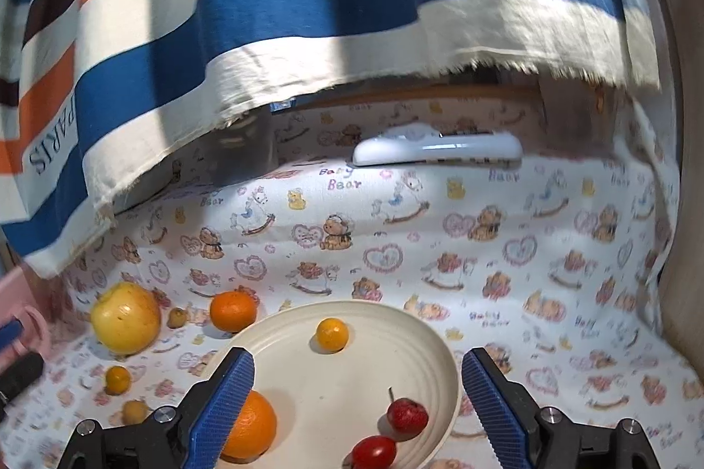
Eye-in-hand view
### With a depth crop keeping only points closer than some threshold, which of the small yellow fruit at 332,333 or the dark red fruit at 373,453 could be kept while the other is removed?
the dark red fruit

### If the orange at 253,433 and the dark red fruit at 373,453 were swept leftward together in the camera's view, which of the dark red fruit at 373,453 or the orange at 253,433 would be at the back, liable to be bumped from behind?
the dark red fruit

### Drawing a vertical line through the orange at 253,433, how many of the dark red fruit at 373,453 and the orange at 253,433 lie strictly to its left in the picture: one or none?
none

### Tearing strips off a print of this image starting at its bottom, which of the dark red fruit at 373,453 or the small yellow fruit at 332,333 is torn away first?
the dark red fruit

